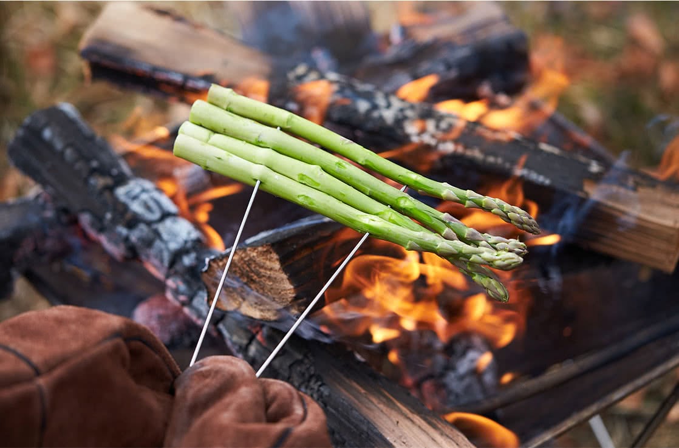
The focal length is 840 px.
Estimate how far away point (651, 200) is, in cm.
51.5
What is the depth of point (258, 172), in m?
0.463
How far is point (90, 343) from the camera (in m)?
0.354
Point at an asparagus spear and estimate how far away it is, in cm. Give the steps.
Location: (331, 205)
Opposite edges: (177, 145), (508, 268)
Span in the image = √((508 - 177)² + (268 - 145)²) = 353 px
Actual span ≈ 18.9 cm
Depth = focal length · actual span / span in the image = 840 · 18.9 / 353 = 45.0 cm
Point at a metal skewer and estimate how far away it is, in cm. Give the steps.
Location: (312, 303)
Opposite edges: (257, 375), (406, 185)
Span in the image = √((406 - 257)² + (375 - 185)²) = 241 px
Actual span ≈ 12.4 cm
Depth = focal length · actual span / span in the image = 840 · 12.4 / 241 = 43.2 cm
